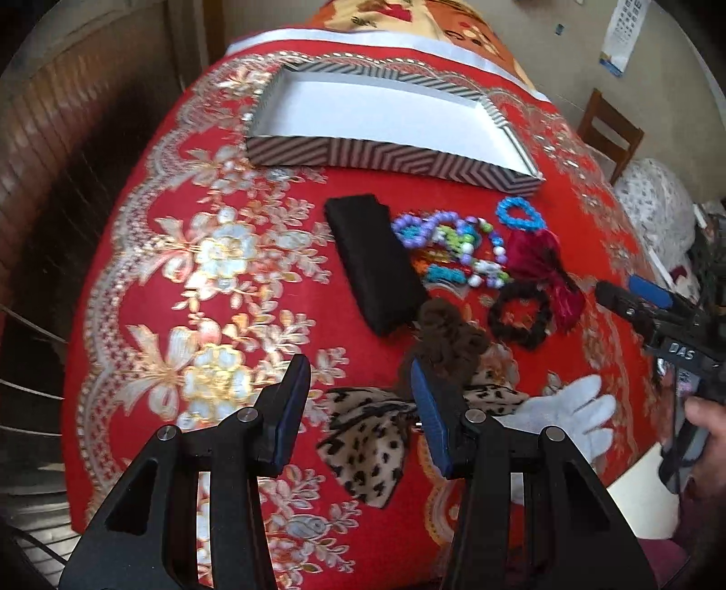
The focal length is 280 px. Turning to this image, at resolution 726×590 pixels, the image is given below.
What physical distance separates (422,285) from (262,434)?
143mm

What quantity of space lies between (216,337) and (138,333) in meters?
0.07

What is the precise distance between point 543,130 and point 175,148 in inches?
25.41

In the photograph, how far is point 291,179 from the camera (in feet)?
0.79

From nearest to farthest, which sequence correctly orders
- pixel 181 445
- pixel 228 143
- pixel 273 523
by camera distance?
pixel 181 445
pixel 273 523
pixel 228 143

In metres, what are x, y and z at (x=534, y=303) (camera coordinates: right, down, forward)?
(0.163, 0.005, 0.224)

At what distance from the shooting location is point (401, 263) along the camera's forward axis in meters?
0.19

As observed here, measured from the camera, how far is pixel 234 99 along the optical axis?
0.979ft

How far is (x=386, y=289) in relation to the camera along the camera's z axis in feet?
0.58

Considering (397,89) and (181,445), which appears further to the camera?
(397,89)

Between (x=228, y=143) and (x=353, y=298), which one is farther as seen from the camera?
(x=228, y=143)

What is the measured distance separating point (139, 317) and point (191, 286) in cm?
5.2

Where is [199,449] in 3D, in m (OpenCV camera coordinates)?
(-0.048, 0.045, 0.065)

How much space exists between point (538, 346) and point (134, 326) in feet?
1.10

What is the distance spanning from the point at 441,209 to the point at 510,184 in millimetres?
104

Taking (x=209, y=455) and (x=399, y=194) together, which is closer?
(x=209, y=455)

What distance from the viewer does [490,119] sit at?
0.34m

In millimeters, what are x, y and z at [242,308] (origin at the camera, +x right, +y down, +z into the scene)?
(-82, 8, 186)

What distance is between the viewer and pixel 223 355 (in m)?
0.17

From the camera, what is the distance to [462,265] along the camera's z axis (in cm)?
22.0

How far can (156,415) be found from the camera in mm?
144

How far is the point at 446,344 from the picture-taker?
16.3cm

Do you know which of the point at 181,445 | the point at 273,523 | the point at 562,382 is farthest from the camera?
the point at 562,382
